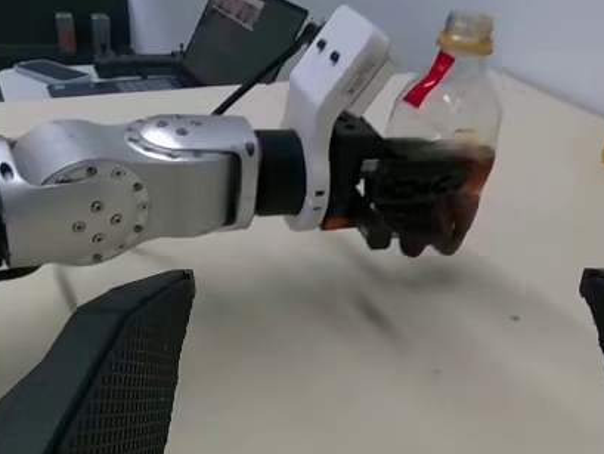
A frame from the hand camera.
### what depth is point (381, 394) at
Use centimeters. Return JSON.
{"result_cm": 28.2}

### Point (514, 253) from the drink at (442, 181), distance (centimeters)? Return JSON.
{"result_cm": 11.2}

### From where this photo was taken, how far away is the drink at (442, 181) (centimeters)? Return JSON.
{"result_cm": 32.4}

### How much distance separates the camera from point (225, 2) (centimeters)? Return JSON.
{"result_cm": 100.6}

### Estimate how far from the lens point (185, 283) is. Use centimeters. Return JSON.
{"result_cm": 9.9}

### how far away is point (514, 253) from the camera in this shot
Use centimeters. Return JSON.
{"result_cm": 40.1}

### camera to point (411, 306) longer than camera to point (83, 392)? Return JSON.
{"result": true}

